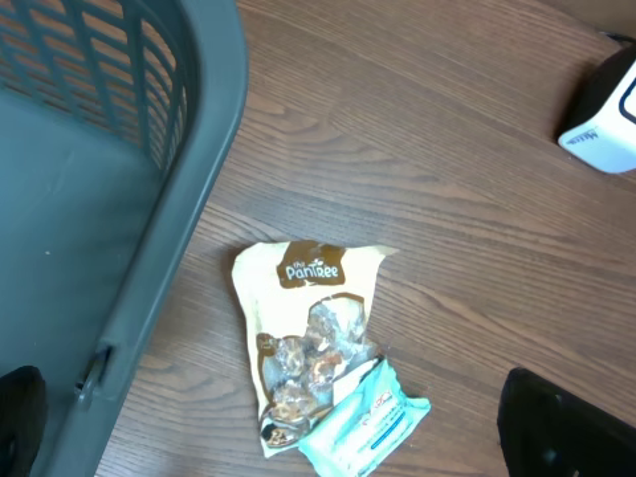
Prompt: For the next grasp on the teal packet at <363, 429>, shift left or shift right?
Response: Looks like right.

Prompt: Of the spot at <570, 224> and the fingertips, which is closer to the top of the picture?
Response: The spot at <570, 224> is closer to the top edge than the fingertips.

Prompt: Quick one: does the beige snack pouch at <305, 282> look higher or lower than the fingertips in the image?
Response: The beige snack pouch at <305, 282> is higher in the image.

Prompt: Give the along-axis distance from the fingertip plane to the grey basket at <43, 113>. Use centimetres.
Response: Approximately 32.9 cm.

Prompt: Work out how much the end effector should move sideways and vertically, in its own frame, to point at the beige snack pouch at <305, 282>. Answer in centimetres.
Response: The gripper should go 3.6 cm right and 14.1 cm down.

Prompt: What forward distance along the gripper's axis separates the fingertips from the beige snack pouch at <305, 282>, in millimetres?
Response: About 273 mm.

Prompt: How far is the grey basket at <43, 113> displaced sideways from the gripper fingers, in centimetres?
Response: Approximately 20.4 cm left.

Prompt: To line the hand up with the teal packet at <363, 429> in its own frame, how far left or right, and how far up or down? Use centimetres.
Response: In the tool frame, pointing the fingers straight at the teal packet at <363, 429> calls for a shift of 9.3 cm right and 27.2 cm down.

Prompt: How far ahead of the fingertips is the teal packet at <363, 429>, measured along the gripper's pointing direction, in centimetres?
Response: That'd be 21.9 cm.

